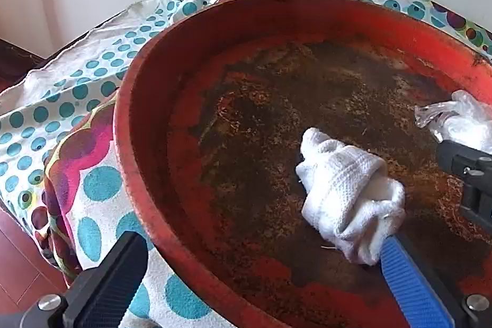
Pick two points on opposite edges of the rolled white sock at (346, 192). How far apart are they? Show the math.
Real size ≈ 4.9 cm
Opposite edges: (325, 240), (365, 150)
Size in the image = √((365 - 325)² + (240 - 150)²) = 98 px
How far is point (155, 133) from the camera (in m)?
0.19
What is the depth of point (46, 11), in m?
0.89
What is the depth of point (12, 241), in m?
0.68
